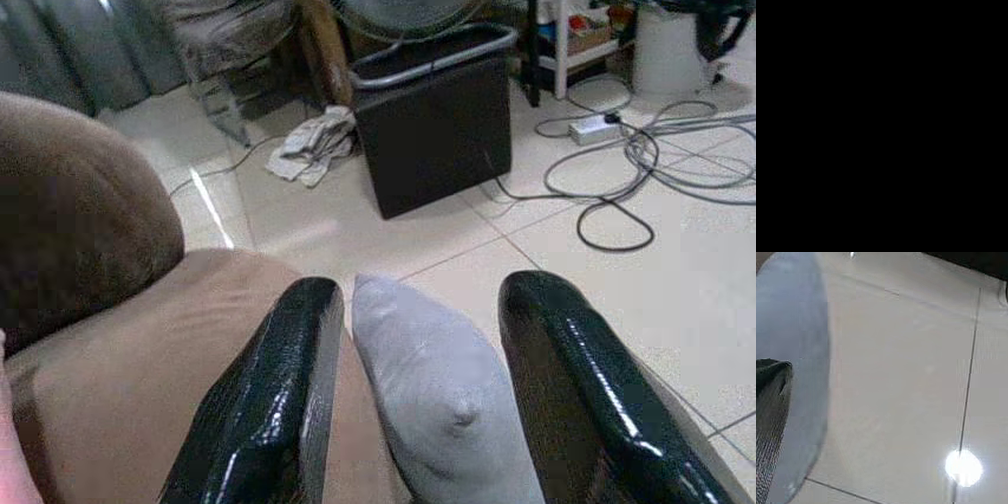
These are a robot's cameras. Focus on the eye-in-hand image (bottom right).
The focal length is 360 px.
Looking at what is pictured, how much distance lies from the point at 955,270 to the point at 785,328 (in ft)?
2.570

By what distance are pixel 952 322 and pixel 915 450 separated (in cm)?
37.3

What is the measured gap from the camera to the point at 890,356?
86.4 centimetres

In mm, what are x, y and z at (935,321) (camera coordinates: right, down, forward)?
(140, -149, 947)

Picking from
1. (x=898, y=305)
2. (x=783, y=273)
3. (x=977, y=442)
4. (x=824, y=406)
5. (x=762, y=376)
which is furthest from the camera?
(x=898, y=305)

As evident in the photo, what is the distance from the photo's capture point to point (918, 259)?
3.539 feet

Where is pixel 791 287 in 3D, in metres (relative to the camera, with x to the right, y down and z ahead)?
(-0.115, -0.115, 0.454)

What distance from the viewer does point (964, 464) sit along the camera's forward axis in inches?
29.82

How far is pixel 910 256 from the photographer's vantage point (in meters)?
1.081

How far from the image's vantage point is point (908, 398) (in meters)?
0.815

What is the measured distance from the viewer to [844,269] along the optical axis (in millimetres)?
991

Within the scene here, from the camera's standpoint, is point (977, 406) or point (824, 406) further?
point (977, 406)

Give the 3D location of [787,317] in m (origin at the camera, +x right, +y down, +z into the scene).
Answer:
(-0.114, -0.073, 0.434)

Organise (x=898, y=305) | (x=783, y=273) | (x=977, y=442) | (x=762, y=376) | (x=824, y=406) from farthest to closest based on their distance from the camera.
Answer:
(x=898, y=305)
(x=977, y=442)
(x=824, y=406)
(x=783, y=273)
(x=762, y=376)

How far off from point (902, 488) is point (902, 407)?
16.9 cm

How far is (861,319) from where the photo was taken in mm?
906

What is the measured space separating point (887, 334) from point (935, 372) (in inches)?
5.91

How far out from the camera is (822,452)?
715mm

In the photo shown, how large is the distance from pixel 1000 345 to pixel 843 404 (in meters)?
0.446

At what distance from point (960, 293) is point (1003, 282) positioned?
0.543 ft

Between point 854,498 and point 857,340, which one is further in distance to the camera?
point 857,340

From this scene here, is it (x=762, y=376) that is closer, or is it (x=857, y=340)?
(x=762, y=376)

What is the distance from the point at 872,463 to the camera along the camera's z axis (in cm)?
72.4
